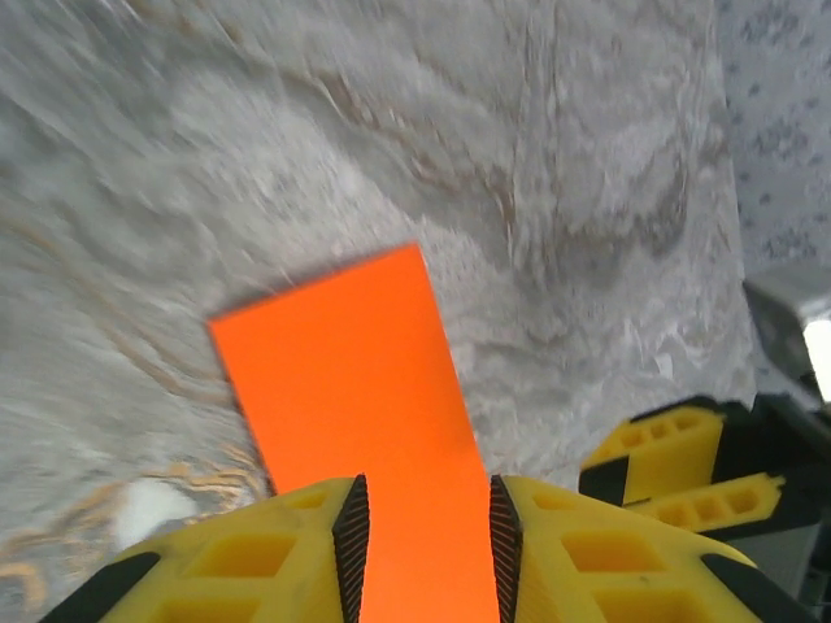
what's the forward distance to the orange paper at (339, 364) from the fingertips along the gripper's pointing direction
Answer in a sentence.
The approach depth from the fingertips to the orange paper is about 9.2 cm.

how far left-right is the orange paper relative to the hand
Answer in a sentence.
I need to move sideways to line up with the orange paper, and the move is 3.3 cm to the left.

